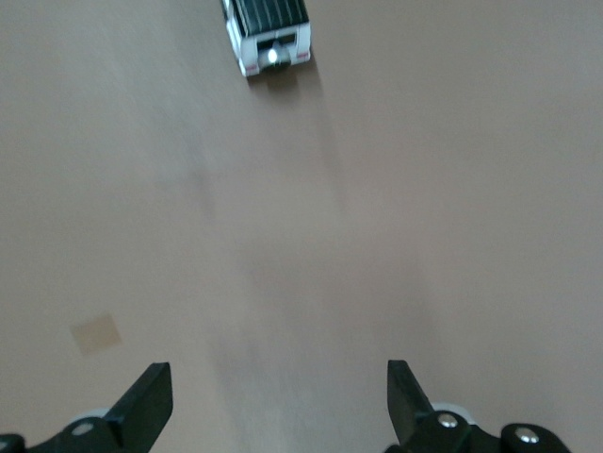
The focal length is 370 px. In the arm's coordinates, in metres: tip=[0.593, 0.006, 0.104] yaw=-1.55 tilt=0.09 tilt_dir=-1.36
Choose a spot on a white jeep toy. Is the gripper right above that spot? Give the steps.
White jeep toy: at (268, 30)
Spot straight below the gripper: (277, 303)
Error right in the picture ≈ -0.002 m
Error up in the picture ≈ 0.180 m
Picture right, in the arm's axes = (cos(yaw), sin(yaw)) = (cos(-1.55), sin(-1.55)) = (0.021, -1.000)
Picture up, in the arm's axes = (-sin(yaw), cos(yaw)) = (1.000, 0.021)
Move = error right × picture right + error up × picture up = -0.002 × (0.021, -1.000) + 0.180 × (1.000, 0.021) = (0.180, 0.006) m
Target = tip + move = (0.593, 0.006) + (0.180, 0.006) = (0.773, 0.012) m
Distance to move = √(0.180² + 0.006²) = 0.180 m
Lined up (within 0.02 m)? 0.180 ≥ 0.02, so no
